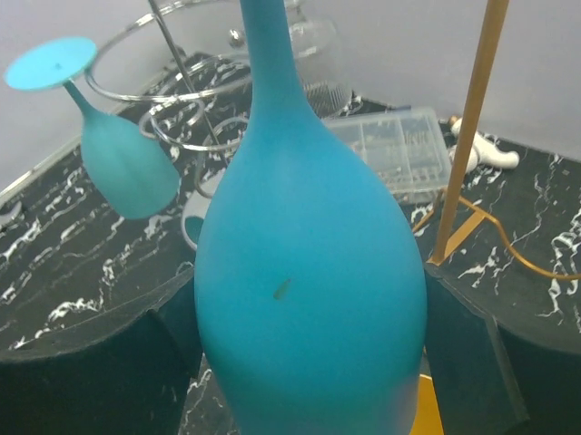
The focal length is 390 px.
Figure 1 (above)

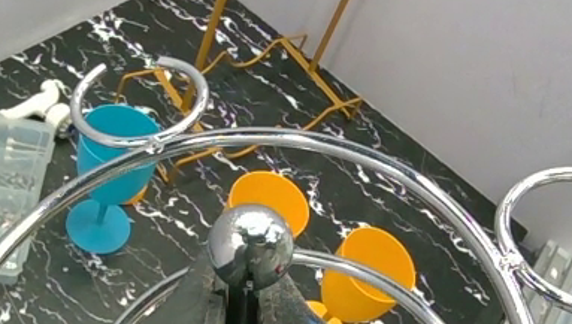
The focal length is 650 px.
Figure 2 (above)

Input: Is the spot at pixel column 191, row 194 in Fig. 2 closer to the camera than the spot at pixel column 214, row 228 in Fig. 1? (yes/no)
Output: No
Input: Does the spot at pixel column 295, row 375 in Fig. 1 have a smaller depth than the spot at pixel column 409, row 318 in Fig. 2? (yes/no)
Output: Yes
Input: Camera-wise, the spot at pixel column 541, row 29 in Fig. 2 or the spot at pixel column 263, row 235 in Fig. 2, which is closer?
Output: The spot at pixel column 263, row 235 in Fig. 2
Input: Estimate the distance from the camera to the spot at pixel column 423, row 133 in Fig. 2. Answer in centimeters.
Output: 104.2 cm
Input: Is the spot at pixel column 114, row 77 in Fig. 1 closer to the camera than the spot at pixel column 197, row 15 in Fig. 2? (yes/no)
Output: Yes
